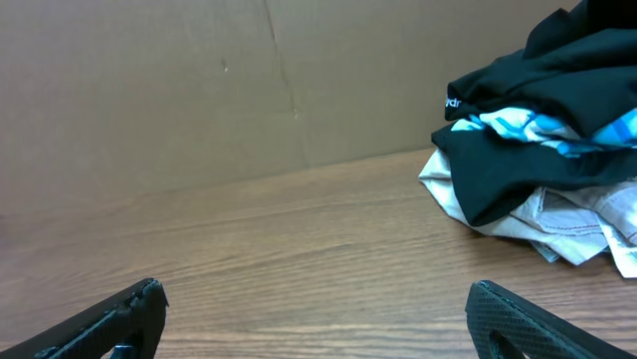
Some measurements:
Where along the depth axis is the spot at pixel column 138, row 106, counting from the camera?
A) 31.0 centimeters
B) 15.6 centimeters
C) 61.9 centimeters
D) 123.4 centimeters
C
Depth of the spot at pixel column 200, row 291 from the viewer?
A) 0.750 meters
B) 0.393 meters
B
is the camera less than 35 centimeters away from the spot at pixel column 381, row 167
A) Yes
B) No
B
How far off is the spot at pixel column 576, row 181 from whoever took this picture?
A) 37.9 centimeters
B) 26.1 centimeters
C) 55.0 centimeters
B
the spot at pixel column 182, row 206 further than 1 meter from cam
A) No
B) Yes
A
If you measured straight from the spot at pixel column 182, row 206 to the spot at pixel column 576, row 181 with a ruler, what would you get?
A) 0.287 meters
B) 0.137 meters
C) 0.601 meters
C
